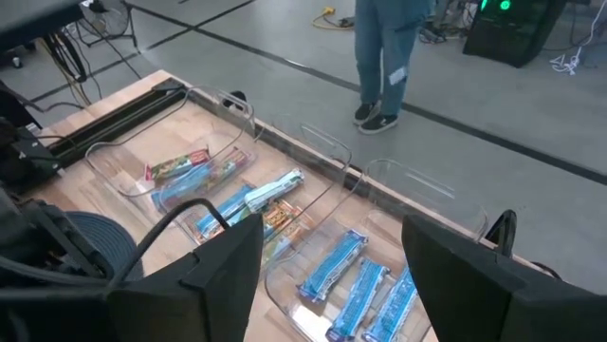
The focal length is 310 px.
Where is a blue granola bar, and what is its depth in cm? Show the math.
Pixel: (329, 271)
Edges: (307, 298), (362, 236)
Span in the image = sqrt((362 - 307)^2 + (298 - 236)^2) = 83 px
Physical span: about 12.6 cm
Depth = focal length * physical span / span in the image = 310 * 12.6 / 83 = 47.1 cm
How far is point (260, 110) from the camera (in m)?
2.232
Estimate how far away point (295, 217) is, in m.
0.498
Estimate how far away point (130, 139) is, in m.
0.681
